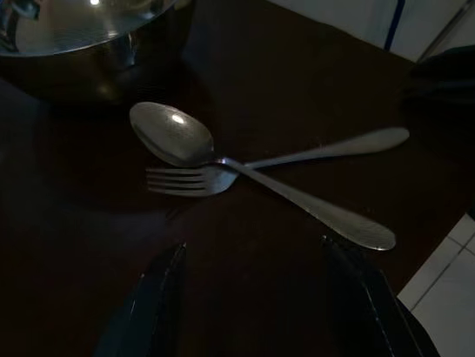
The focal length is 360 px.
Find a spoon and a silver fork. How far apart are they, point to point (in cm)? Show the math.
Spoon: at (179, 139), depth ≈ 23.1 cm
Silver fork: at (200, 182), depth ≈ 22.9 cm
Offset across the image ≈ 3.1 cm
Depth offset = 23.1 − 22.9 = 0.2 cm
Straight-line distance = √(offset across the image² + depth offset²) = √(3.1² + 0.2²) = 3.1 cm
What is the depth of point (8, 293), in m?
0.20
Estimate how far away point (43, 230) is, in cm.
22.1
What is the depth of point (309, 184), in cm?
22.0
